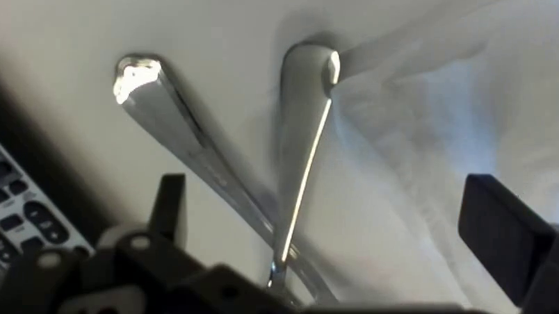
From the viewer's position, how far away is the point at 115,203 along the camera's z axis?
205 mm

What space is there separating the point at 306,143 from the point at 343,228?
4.3 centimetres

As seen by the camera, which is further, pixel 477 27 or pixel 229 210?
pixel 229 210

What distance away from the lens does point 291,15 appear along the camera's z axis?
158 millimetres

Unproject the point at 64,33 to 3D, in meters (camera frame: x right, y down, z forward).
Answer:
(-0.073, -0.042, 0.165)

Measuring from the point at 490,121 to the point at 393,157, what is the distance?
32 millimetres

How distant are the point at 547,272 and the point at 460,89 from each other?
0.078 metres

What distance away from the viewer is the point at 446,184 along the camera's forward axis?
18.6 centimetres

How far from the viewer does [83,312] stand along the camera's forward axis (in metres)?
0.099

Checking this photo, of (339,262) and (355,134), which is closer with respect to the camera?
(355,134)

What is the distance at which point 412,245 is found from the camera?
0.675ft

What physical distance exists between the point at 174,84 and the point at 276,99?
0.035m

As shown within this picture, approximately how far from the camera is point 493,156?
178mm

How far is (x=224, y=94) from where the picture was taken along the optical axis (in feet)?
0.572

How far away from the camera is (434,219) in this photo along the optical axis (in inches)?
7.74

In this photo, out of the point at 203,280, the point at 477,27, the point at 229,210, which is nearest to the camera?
the point at 203,280

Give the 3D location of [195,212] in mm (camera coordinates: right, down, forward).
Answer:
(-34, 23, 205)

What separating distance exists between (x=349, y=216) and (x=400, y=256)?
2.9 centimetres

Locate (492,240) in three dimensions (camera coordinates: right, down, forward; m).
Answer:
(0.057, 0.022, 0.145)

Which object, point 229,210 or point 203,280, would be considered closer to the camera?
point 203,280

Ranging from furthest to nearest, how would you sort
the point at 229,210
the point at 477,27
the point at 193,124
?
1. the point at 229,210
2. the point at 193,124
3. the point at 477,27

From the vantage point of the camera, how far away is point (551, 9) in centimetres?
15.2

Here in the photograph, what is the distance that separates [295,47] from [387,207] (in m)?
0.072
